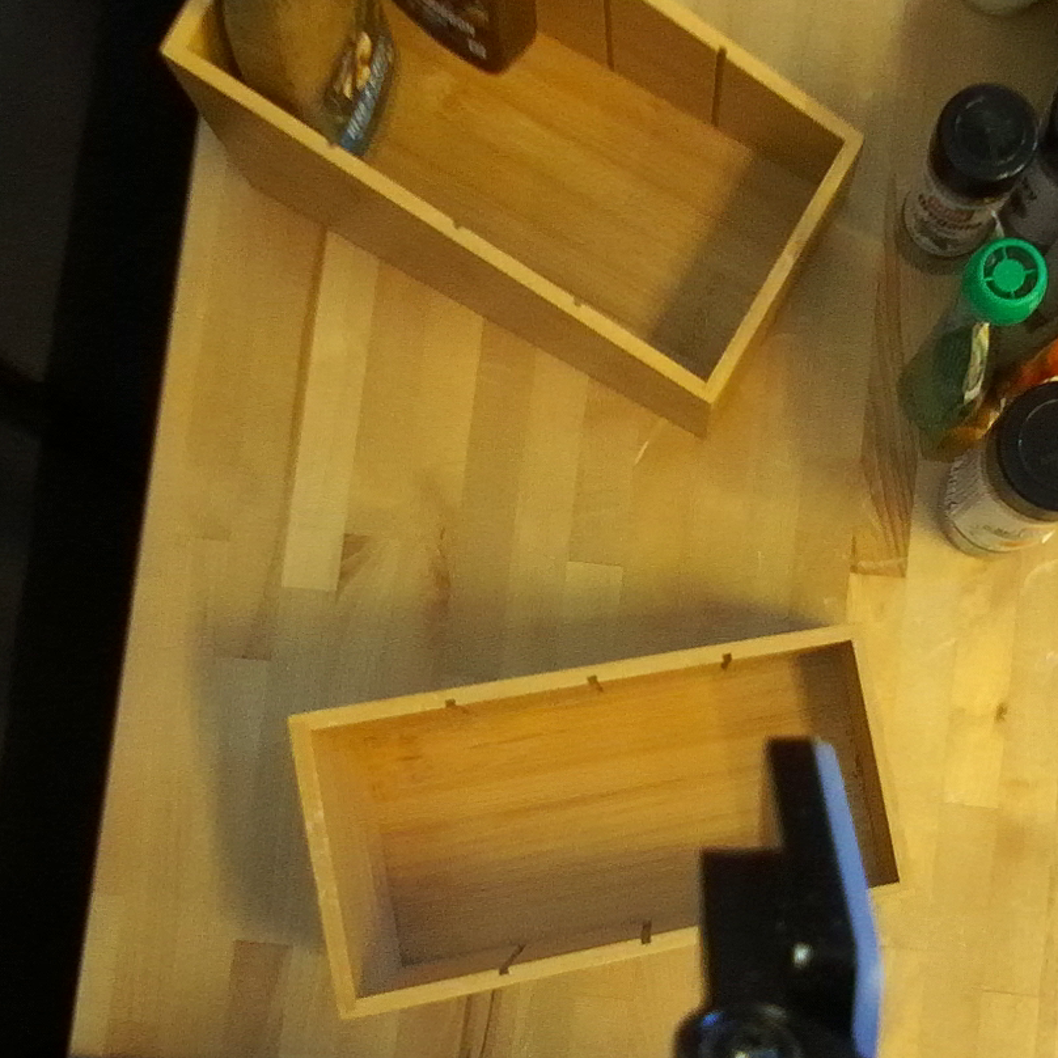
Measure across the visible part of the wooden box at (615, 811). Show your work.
True span ≈ 26.2 cm
Edge pixels: (313, 868), (875, 764)
Span in pixels = √((875 − 313)² + (868 − 764)²) = 572 px
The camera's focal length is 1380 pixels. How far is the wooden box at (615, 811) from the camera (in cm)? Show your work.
Depth = focal length × true span / span in pixels = 1380 × 26.2 / 572 = 63.2 cm
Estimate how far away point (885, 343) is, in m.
0.694
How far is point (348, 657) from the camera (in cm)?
68.5
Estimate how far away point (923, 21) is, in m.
0.706
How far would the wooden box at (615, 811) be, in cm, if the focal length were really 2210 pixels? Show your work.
Depth = focal length × true span / span in pixels = 2210 × 26.2 / 572 = 101.2 cm
